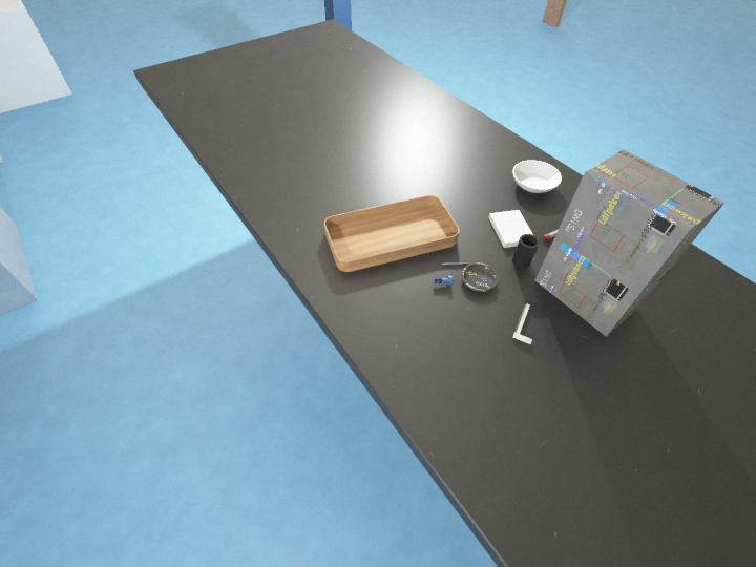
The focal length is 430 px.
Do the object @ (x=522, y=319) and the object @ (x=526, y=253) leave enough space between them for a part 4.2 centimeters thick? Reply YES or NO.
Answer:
YES
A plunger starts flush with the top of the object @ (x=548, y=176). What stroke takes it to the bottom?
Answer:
1.9 centimeters
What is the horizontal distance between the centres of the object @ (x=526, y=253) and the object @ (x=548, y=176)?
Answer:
20.6 centimeters
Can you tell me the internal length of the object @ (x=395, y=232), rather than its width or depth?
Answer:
20.7 centimeters
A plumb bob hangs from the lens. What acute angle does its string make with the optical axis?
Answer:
39°
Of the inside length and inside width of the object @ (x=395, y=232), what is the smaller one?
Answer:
10.6 centimeters
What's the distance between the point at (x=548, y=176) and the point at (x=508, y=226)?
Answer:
17.3 centimeters
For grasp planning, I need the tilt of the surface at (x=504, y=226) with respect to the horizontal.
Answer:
1°
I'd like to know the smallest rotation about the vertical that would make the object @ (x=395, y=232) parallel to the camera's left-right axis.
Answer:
19°
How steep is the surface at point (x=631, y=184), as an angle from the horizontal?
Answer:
0°
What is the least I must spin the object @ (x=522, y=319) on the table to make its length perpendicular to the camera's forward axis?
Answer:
63°
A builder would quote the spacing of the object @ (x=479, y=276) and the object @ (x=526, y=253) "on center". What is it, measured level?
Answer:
8.5 centimeters
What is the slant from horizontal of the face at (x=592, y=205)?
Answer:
90°
